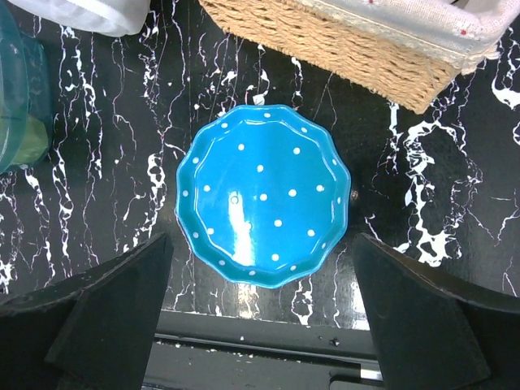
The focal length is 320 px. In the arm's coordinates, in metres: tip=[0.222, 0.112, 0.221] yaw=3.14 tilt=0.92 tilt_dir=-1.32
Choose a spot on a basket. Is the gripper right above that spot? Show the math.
Basket: pixel (374, 46)
Going straight down, the gripper lands at: (322, 217)
Offset right in the picture ≈ 0.055 m
Offset up in the picture ≈ 0.129 m
Picture right, in the arm's axes = (cos(yaw), sin(yaw)) = (cos(3.14), sin(3.14)) = (-1.000, 0.002)
Picture up, in the arm's axes = (-sin(yaw), cos(yaw)) = (-0.002, -1.000)
Move = offset right × picture right + offset up × picture up = 0.055 × (-1.000, 0.002) + 0.129 × (-0.002, -1.000) = (-0.055, -0.129) m
Goal = tip + move = (0.222, 0.112) + (-0.055, -0.129) = (0.167, -0.017) m
Length of the move = √((-0.055)² + (-0.129)²) = 0.140 m
Lined up (within 0.02 m)? 0.140 ≥ 0.02, so no
